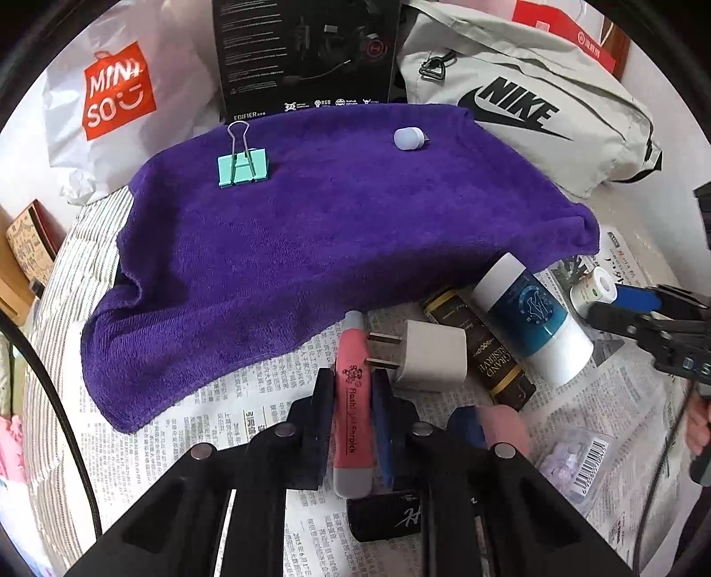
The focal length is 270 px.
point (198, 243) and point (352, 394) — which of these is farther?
point (198, 243)

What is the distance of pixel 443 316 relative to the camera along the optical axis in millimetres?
137

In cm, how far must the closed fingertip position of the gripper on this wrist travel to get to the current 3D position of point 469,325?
6.7

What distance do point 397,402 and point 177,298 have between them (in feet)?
0.436

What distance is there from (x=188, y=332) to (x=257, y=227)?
0.095 m

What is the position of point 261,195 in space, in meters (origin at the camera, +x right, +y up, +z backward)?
(-0.068, 0.085, -0.185)

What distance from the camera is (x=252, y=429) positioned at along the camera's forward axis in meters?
0.113

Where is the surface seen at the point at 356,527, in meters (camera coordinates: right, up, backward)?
(0.002, -0.088, -0.084)

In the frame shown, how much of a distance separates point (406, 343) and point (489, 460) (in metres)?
0.060

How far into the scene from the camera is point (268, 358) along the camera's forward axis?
0.129m

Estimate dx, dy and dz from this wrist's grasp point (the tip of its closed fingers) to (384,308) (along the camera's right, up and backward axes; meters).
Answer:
(0.018, 0.035, -0.015)

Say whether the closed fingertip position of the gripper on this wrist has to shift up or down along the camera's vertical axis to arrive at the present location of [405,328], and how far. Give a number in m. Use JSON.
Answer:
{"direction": "up", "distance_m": 0.026}

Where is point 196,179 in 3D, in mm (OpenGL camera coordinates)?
(-137, 114, -192)

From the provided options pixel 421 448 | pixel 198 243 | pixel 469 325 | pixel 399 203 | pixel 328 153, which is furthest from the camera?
pixel 328 153

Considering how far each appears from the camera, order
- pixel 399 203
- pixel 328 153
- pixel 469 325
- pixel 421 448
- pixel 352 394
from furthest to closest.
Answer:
pixel 328 153
pixel 399 203
pixel 469 325
pixel 352 394
pixel 421 448

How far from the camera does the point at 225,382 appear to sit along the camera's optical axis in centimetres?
12.3

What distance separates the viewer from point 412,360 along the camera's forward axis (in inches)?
4.25

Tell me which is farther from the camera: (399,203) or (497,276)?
(399,203)

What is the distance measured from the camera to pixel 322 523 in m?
0.091

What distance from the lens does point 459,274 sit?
0.454ft

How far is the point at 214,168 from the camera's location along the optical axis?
7.84 inches

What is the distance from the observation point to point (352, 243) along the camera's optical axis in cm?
16.4

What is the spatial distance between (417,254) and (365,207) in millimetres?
81

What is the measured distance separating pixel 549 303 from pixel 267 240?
168mm

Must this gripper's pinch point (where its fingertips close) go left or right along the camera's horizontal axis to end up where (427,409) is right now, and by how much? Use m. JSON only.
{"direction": "right", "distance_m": 0.037}

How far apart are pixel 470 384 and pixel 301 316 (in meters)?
0.091
